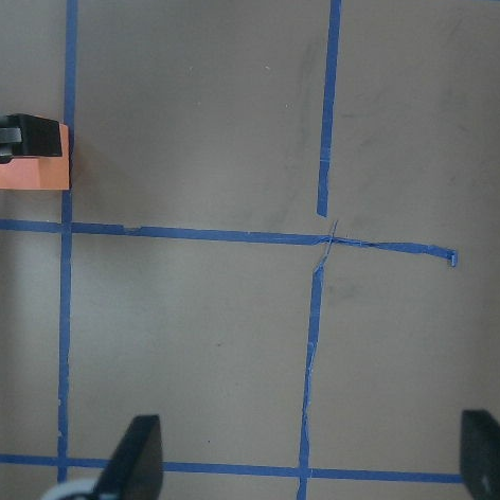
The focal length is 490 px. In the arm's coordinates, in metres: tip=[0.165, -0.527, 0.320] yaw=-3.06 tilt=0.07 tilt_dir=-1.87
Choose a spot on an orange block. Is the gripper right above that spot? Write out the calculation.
Orange block: at (25, 172)
Going straight down, the gripper lands at: (278, 293)
Gap right in the picture ≈ -0.210 m
Gap up in the picture ≈ 0.117 m
Picture right, in the arm's axes = (cos(yaw), sin(yaw)) = (cos(-3.06), sin(-3.06)) = (-0.997, -0.082)
Picture up, in the arm's axes = (-sin(yaw), cos(yaw)) = (0.082, -0.997)
Move = gap right × picture right + gap up × picture up = -0.210 × (-0.997, -0.082) + 0.117 × (0.082, -0.997) = (0.219, -0.099) m
New position = tip + move = (0.165, -0.527) + (0.219, -0.099) = (0.384, -0.626) m
Length of the move = √(0.219² + (-0.099)²) = 0.240 m
Lined up (within 0.02 m)? 0.240 ≥ 0.02, so no
